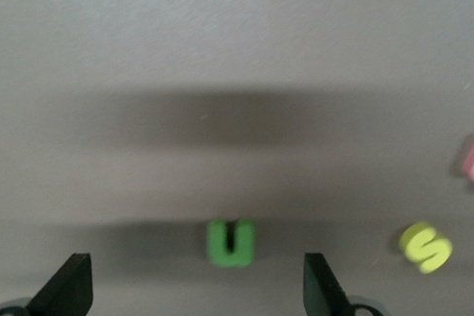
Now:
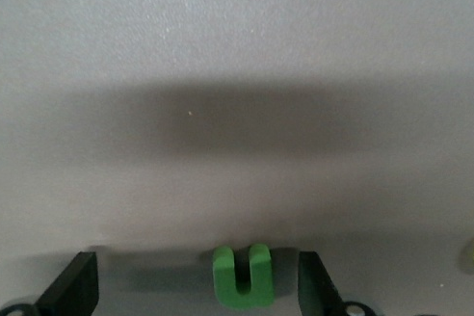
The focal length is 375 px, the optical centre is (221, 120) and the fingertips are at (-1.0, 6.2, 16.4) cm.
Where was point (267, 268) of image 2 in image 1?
[251, 237]
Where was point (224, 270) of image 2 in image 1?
[217, 236]
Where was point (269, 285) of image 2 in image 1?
[251, 250]
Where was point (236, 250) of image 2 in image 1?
[227, 222]
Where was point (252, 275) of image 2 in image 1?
[239, 241]
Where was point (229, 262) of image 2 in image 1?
[221, 231]
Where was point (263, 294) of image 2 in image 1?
[246, 256]
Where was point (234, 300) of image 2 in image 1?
[223, 259]
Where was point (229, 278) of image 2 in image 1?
[221, 243]
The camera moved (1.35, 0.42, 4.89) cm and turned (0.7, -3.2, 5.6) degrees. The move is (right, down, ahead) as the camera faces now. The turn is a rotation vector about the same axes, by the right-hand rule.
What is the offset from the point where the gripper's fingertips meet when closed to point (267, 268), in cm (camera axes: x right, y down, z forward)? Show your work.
Match in image 1: (251, 237)
Lens distortion: small
Corrected for the turn = (251, 237) rotated by (-0.7, 3.2, -5.6) degrees = (284, 238)
Parallax in y = 238 - 268 = -30 px
Pixels from centre = 238 - 120 = 118 px
Depth = (focal length * move down - pixels from centre * move ahead) / parallax = (375 * 0.42 - 118 * 4.89) / (-30) = (157.5 - 577.02) / (-30) = -419.52 / (-30) = 14.0 cm
Right of the camera = (x - centre x) * depth / focal length = (267 - 221) * 14.0 / 375 = 1.7 cm
Down from the camera = (y - centre y) * depth / focal length = (268 - 120) * 14.0 / 375 = 5.5 cm
Offset = (right, down, depth) - fingertips = (1.7, 5.5, 14.0) - (-1.0, 6.2, 16.4) = (2.7, -0.7, -2.4) cm
Would the fingertips close on that exact spot? maybe
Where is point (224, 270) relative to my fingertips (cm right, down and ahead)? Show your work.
Match in image 1: (217, 236)
Lens distortion: small
Corrected for the turn = (217, 236) rotated by (-0.7, 3.2, -5.6) degrees = (250, 240)
Parallax in y = 240 - 270 = -30 px
Pixels from centre = 240 - 120 = 120 px
Depth = (focal length * move down - pixels from centre * move ahead) / parallax = (375 * 0.42 - 120 * 4.89) / (-30) = (157.5 - 586.8) / (-30) = -429.3 / (-30) = 14.3 cm
Right of the camera = (x - centre x) * depth / focal length = (224 - 221) * 14.3 / 375 = 0.1 cm
Down from the camera = (y - centre y) * depth / focal length = (270 - 120) * 14.3 / 375 = 5.7 cm
Offset = (right, down, depth) - fingertips = (0.1, 5.7, 14.3) - (-1.0, 6.2, 16.4) = (1.1, -0.5, -2.1) cm
Would the fingertips close on that exact spot? yes
